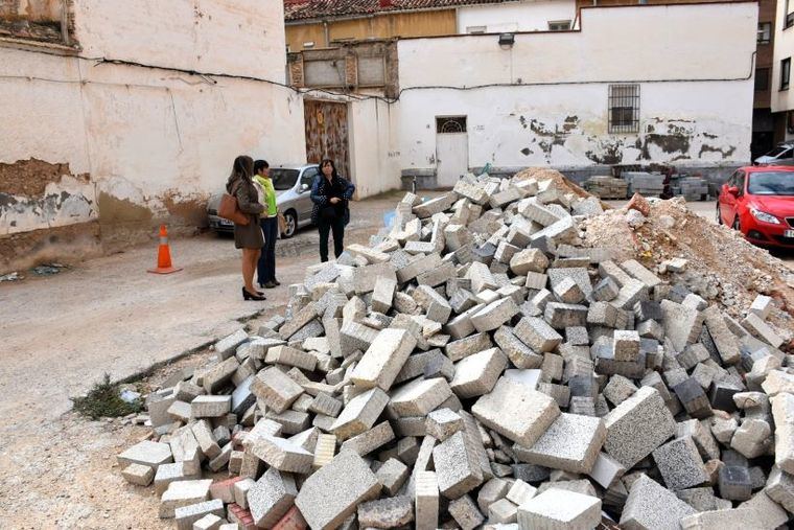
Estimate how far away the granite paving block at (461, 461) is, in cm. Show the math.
Edge pixels: (445, 439), (466, 493)
Actual size ≈ 31.7 cm
Apparent size = √((466 − 445)² + (493 − 439)²) = 58 px
Focal length ≈ 640 px
Distance from the camera = focal length × actual size ÷ apparent size = 640 × 31.7 ÷ 58 = 349.8 cm
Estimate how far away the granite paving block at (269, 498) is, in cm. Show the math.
Edge pixels: (294, 478), (253, 521)
Actual size ≈ 34.1 cm
Apparent size = √((294 − 253)² + (521 − 478)²) = 59 px
Distance from the camera = focal length × actual size ÷ apparent size = 640 × 34.1 ÷ 59 = 369.9 cm
